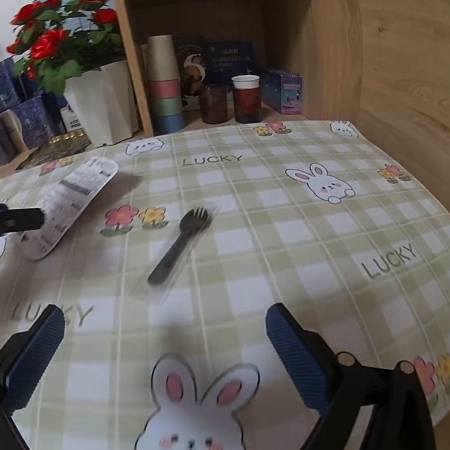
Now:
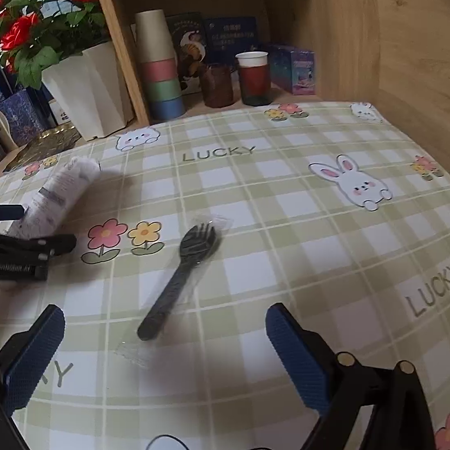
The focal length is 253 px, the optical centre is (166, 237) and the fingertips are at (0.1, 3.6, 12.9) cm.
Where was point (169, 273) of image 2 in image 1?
[172, 241]
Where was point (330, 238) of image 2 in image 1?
[298, 221]
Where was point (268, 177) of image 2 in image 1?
[251, 178]
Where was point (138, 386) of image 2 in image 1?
[148, 323]
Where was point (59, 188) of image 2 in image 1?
[81, 181]
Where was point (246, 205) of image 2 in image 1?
[232, 197]
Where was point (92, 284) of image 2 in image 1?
[110, 250]
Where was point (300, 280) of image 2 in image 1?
[272, 247]
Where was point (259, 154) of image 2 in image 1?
[246, 161]
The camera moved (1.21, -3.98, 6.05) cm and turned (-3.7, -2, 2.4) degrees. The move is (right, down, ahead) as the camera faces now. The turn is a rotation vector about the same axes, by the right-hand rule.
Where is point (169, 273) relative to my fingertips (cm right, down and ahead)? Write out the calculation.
In image 1: (172, 241)
Lens distortion: small
With the camera's turn undone = (172, 241) rotated by (3.7, 2, -2.4) degrees = (181, 224)
Disparity in y = 224 - 273 = -49 px
Pixels from centre = 224 - 237 = -13 px
Depth = (focal length * move down - pixels from centre * move ahead) / disparity = (253 * (-3.98) - (-13) * 6.05) / (-49) = (-1006.94 - (-78.65)) / (-49) = -928.29 / (-49) = 18.9 cm
Right of the camera = (x - centre x) * depth / focal length = (169 - 166) * 18.9 / 253 = 0.2 cm
Down from the camera = (y - centre y) * depth / focal length = (273 - 237) * 18.9 / 253 = 2.7 cm
From the fingertips = (right, down, depth) - fingertips = (0.2, 2.7, 18.9) - (0.1, 3.6, 12.9) = (0.1, -0.9, 6.0) cm
Between the fingers? no
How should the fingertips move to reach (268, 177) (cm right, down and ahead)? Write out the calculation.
In image 1: (251, 178)
Lens distortion: noticeable, but triangulation still works here
With the camera's turn undone = (251, 178) rotated by (3.7, 2, -2.4) degrees = (260, 156)
Disparity in y = 156 - 177 = -21 px
Pixels from centre = 156 - 237 = -81 px
Depth = (focal length * move down - pixels from centre * move ahead) / disparity = (253 * (-3.98) - (-81) * 6.05) / (-21) = (-1006.94 - (-490.05)) / (-21) = -516.89 / (-21) = 24.6 cm
Right of the camera: about 10.8 cm
Down from the camera: about -6.3 cm
From the fingertips = (right, down, depth) - fingertips = (10.8, -6.3, 24.6) - (0.1, 3.6, 12.9) = (10.7, -9.9, 11.7) cm
Between the fingers? no
